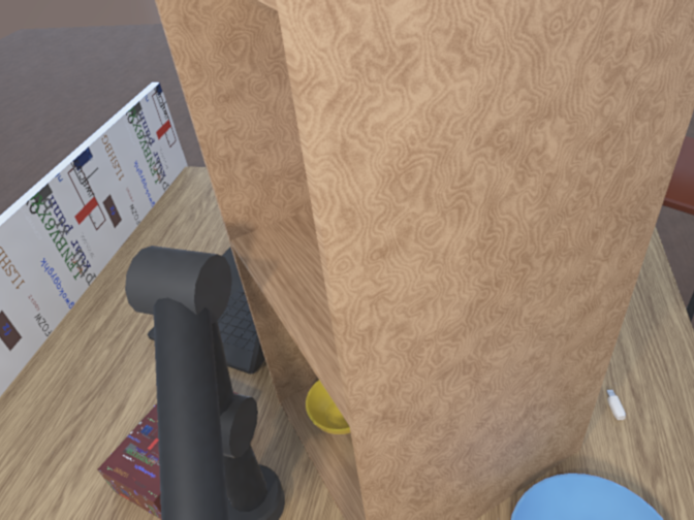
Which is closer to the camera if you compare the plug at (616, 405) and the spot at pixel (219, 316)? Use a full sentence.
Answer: Between the plug at (616, 405) and the spot at pixel (219, 316), the one that comes first in depth is the spot at pixel (219, 316).
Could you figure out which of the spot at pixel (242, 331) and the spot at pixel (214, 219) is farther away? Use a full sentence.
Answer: As for the spot at pixel (242, 331) and the spot at pixel (214, 219), the farther away is the spot at pixel (214, 219).
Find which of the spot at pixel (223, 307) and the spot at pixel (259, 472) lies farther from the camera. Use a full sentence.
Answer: Of the spot at pixel (223, 307) and the spot at pixel (259, 472), the more remote from the camera is the spot at pixel (259, 472).
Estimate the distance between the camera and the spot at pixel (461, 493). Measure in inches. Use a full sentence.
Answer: The spot at pixel (461, 493) appears at a camera distance of 23.6 inches.
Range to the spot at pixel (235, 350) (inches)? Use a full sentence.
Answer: The depth at the spot at pixel (235, 350) is 35.8 inches.
